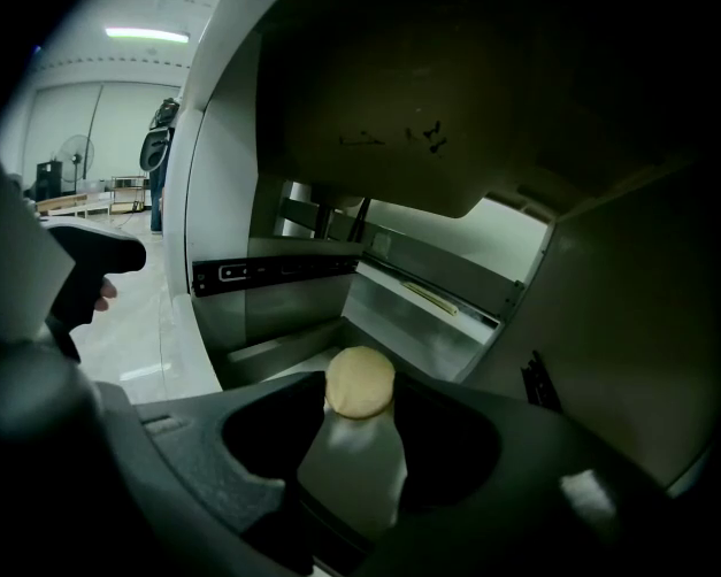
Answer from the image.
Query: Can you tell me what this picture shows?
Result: A wide-angle view from a dark gripper looking into an open, empty-looking cabinet with slide rails, with a bright room visible off to the left.
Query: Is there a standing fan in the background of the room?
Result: Yes, there is.
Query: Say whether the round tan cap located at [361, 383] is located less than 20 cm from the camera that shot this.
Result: Yes
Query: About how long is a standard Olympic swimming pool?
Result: 50 metres
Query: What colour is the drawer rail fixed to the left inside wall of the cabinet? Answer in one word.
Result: Black
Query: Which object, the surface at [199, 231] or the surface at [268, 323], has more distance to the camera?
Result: That's the surface at [268, 323].
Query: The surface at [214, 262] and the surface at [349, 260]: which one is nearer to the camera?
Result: Should be the surface at [214, 262].
